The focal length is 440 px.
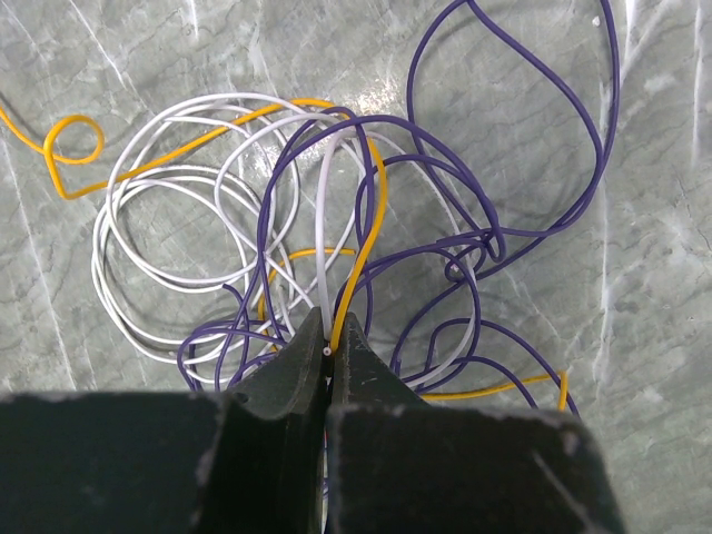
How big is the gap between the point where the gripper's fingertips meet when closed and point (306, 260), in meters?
0.04

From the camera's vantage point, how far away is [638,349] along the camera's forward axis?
0.17 m

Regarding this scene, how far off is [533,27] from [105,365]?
223 millimetres

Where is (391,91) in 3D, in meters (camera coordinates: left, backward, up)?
(-0.013, -0.154, 0.063)

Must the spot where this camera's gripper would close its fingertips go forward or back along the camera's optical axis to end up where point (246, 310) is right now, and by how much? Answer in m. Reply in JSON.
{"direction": "forward", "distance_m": 0.034}

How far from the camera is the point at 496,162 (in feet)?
0.51

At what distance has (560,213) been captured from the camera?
158 millimetres

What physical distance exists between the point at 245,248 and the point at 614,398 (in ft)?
0.53

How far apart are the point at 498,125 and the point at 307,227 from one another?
0.08 m

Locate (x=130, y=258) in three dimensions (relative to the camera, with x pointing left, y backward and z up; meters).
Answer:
(0.095, -0.184, 0.005)

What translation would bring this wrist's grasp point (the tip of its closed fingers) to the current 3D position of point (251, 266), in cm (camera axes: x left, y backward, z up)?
(3.6, -2.8, 1.9)

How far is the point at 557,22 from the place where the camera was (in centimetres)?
14.2

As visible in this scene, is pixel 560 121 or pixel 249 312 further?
pixel 249 312

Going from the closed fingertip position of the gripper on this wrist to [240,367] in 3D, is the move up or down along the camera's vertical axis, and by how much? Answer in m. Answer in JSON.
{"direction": "down", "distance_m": 0.025}

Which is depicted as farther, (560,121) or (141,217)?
(141,217)

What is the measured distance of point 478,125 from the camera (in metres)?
0.15

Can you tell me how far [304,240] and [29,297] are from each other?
0.434 feet

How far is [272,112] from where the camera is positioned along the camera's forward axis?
0.16 m

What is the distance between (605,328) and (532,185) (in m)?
0.06

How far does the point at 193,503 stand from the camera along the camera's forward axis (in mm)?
31

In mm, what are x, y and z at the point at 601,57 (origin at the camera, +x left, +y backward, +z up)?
(-82, -143, 70)

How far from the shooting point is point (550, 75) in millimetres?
145

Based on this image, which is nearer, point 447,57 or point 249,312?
point 447,57

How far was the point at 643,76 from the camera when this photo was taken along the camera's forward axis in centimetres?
14.3

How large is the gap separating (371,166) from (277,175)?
3.6 centimetres
